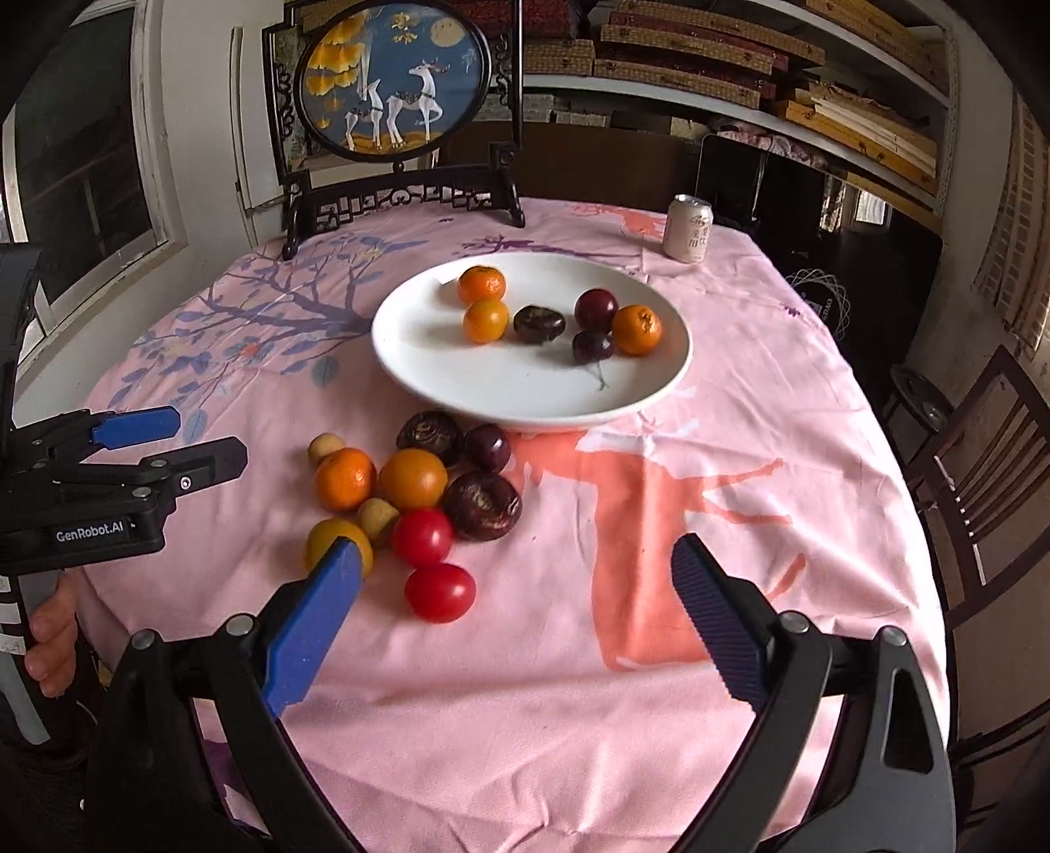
Question: width of the small dark fruit @ (486, 445)? Use cm. Digits only.
Answer: 2.7

Question: Depth of the red tomato @ (443, 590) from the viewer? Use cm. Digits only.
Answer: 16.7

Question: How far is the dark brown round fruit @ (483, 504) from me, looking through this camera? Use cm. Digits only.
Answer: 20.6

